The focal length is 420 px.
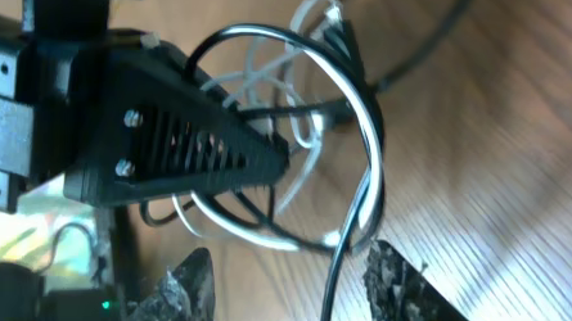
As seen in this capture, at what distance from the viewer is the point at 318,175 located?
0.286 metres

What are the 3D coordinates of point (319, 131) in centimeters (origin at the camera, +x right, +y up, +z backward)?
(2.3, 2.0, -28.3)

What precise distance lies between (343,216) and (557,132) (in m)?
0.125

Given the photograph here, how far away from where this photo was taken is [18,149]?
13.8 centimetres

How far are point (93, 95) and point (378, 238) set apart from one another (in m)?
0.168

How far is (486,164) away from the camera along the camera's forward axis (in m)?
0.202

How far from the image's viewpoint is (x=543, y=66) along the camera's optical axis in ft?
0.622

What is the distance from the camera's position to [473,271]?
19.9 cm

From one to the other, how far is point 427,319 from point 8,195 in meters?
0.144

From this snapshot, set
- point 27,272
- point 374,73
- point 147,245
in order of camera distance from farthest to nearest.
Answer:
point 147,245
point 27,272
point 374,73

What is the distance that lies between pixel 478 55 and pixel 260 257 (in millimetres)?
203

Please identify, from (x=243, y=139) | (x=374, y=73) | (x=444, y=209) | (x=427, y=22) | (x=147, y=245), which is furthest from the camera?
(x=147, y=245)

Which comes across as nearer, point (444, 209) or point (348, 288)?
point (444, 209)

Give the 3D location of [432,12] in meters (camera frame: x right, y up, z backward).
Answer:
(0.085, 0.087, -0.239)

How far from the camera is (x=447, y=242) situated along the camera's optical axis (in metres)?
0.211

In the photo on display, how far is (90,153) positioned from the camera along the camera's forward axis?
0.513 ft

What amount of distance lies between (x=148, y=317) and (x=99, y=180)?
0.108 m

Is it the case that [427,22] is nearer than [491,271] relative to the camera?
No

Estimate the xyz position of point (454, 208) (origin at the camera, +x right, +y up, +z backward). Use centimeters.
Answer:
(8.4, -2.4, -21.1)

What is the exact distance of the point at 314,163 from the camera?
0.284 m

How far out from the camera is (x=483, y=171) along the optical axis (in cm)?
20.3

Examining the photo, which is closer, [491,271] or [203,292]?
[203,292]

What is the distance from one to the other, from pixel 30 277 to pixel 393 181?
0.359m
